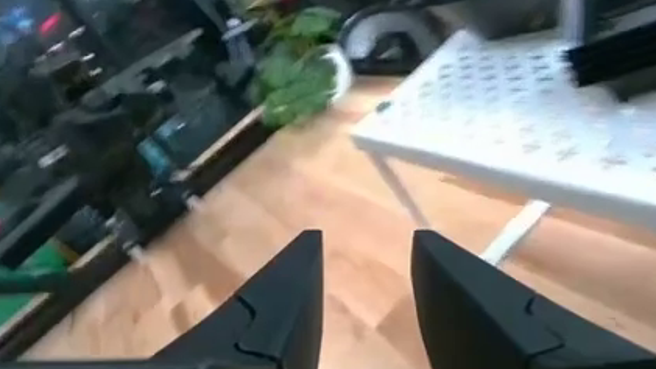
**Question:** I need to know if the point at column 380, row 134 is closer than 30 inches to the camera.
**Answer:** yes

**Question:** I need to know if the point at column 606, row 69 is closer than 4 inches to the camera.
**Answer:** no

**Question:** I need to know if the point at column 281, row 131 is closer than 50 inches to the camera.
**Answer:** yes

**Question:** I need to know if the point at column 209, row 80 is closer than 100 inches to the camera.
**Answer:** no

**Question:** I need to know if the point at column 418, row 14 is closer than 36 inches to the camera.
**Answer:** no

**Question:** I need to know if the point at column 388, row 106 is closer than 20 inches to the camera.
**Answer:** yes

